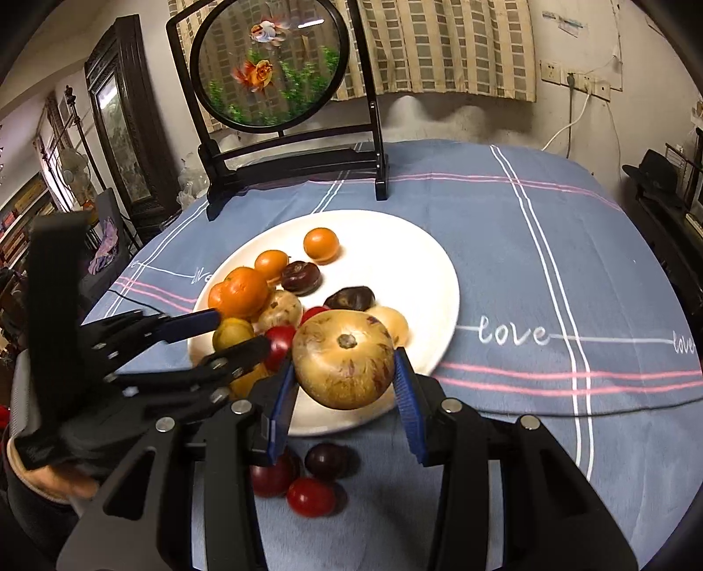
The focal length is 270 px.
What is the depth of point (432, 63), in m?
0.63
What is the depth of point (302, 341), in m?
0.11
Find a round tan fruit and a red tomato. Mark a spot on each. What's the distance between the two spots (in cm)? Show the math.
Round tan fruit: at (345, 352), depth ≈ 10.8 cm
Red tomato: at (312, 496), depth ≈ 12.4 cm
Offset in the image plane ≈ 10.1 cm
Depth offset = 12.4 - 10.8 = 1.6 cm
Total distance = √(offset in the image plane² + depth offset²) = √(10.1² + 1.6²) = 10.2 cm
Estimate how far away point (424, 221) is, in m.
0.33
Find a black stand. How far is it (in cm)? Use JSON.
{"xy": [300, 170], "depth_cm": 46.4}
